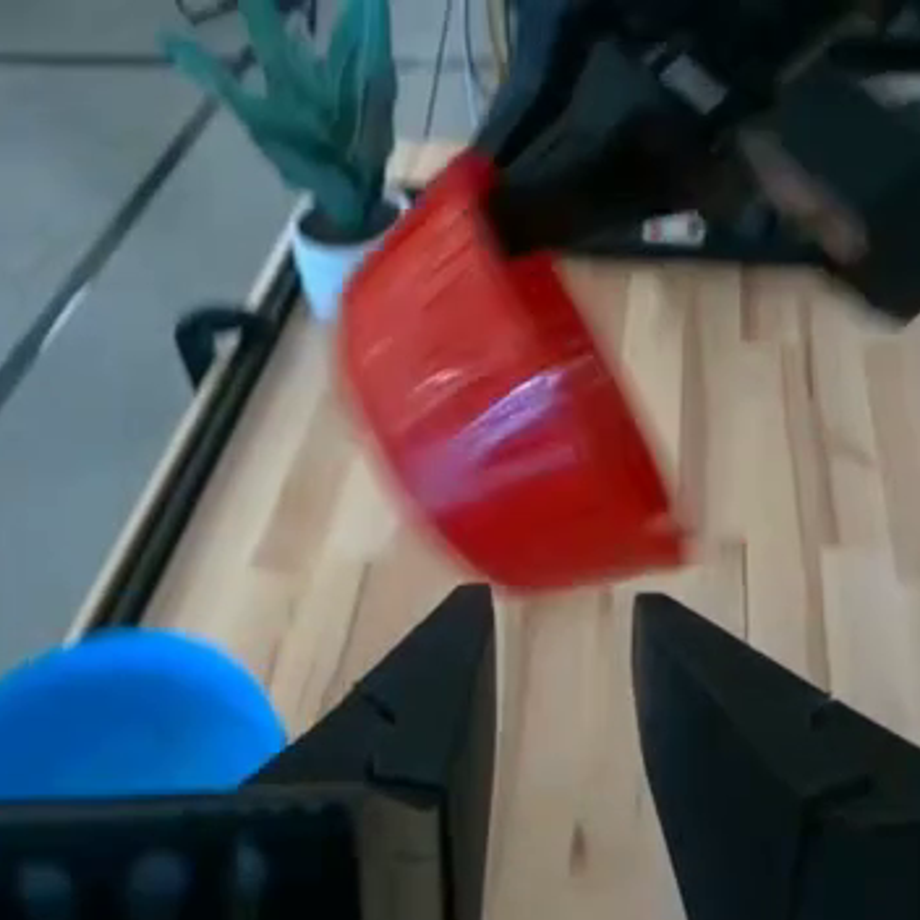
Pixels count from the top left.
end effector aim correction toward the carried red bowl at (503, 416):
left 0.9 cm, up 0.9 cm
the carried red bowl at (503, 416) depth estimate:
16.9 cm
